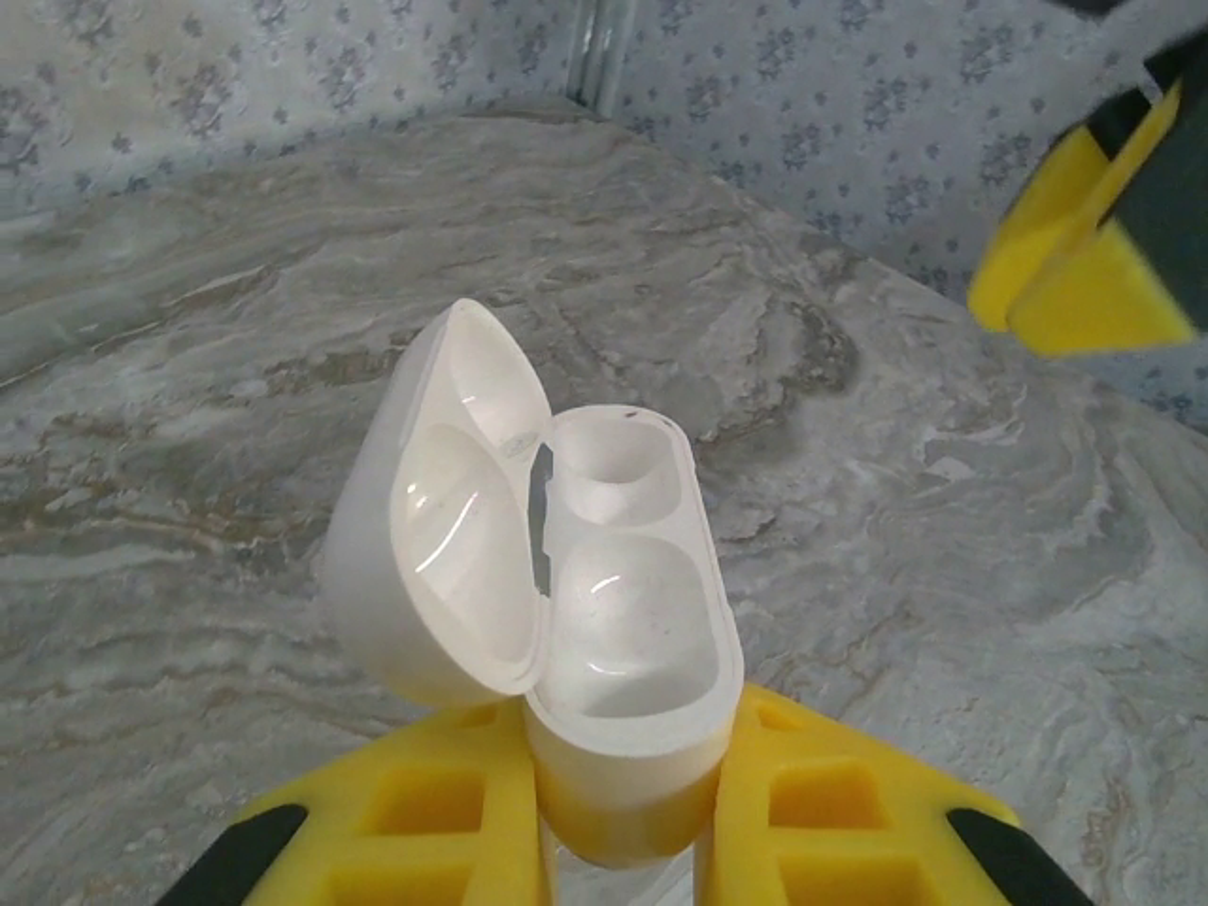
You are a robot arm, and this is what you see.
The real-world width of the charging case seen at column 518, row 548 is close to 4.4 centimetres.
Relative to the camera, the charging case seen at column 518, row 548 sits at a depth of 7.5 centimetres.
